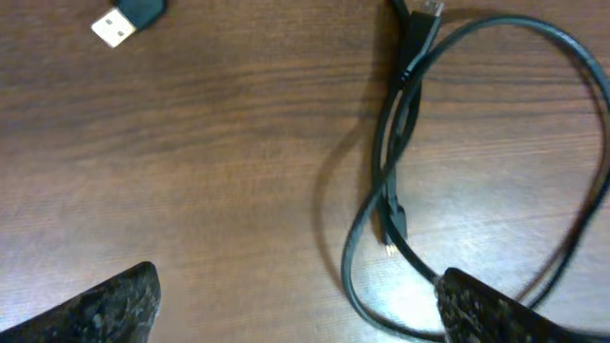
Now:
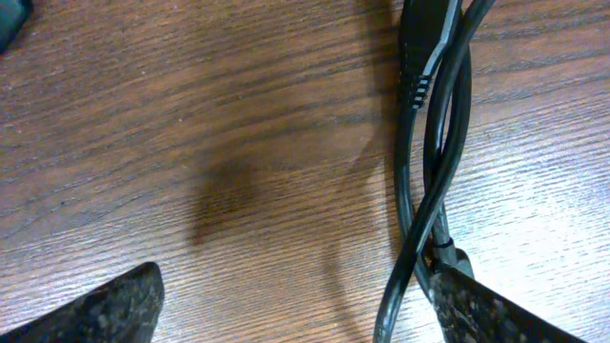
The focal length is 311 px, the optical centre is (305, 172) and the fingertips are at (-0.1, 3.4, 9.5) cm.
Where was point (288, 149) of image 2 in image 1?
[306, 124]
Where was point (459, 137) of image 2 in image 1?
[411, 132]
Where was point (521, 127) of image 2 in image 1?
[448, 137]
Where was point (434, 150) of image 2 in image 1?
[395, 134]
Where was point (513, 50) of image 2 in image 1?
[447, 89]
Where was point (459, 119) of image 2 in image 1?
[412, 122]
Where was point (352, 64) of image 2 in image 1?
[354, 79]
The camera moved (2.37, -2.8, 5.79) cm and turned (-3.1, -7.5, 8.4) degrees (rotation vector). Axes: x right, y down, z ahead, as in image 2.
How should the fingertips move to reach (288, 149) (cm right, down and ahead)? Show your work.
Same point in image 1: (306, 124)
Lens distortion: small
With the camera's turn undone = (306, 124) rotated by (3.1, 7.5, -8.4) degrees = (339, 104)
Parallax in x = 339 - 288 = 51 px
Pixels from centre = 339 - 305 = 34 px
Depth = (focal length * move right - pixels from centre * move ahead) / parallax = (311 * 2.37 - 34 * 5.79) / 51 = (737.07 - 196.86) / 51 = 540.21 / 51 = 10.6 cm
Right of the camera = (x - centre x) * depth / focal length = (288 - 305) * 10.6 / 311 = -0.6 cm
Down from the camera = (y - centre y) * depth / focal length = (149 - 172) * 10.6 / 311 = -0.8 cm
From the fingertips = (right, down, depth) - fingertips = (-0.6, -0.8, 10.6) - (-0.1, 3.4, 9.5) = (-0.5, -4.2, 1.1) cm
Is that point where the fingertips would close? no
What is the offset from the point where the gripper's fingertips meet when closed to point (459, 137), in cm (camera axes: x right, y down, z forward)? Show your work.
Same point in image 1: (411, 132)
Lens distortion: small
With the camera's turn undone = (411, 132) rotated by (3.1, 7.5, -8.4) degrees = (451, 93)
Parallax in y = 93 - 137 = -44 px
Pixels from centre = 93 - 172 = -79 px
Depth = (focal length * move down - pixels from centre * move ahead) / parallax = (311 * (-2.8) - (-79) * 5.79) / (-44) = (-870.8 - (-457.41)) / (-44) = -413.39 / (-44) = 9.4 cm
Right of the camera = (x - centre x) * depth / focal length = (459 - 305) * 9.4 / 311 = 4.7 cm
Down from the camera = (y - centre y) * depth / focal length = (137 - 172) * 9.4 / 311 = -1.1 cm
From the fingertips = (right, down, depth) - fingertips = (4.7, -1.1, 9.4) - (-0.1, 3.4, 9.5) = (4.8, -4.5, -0.1) cm
Is that point where the fingertips would close? no
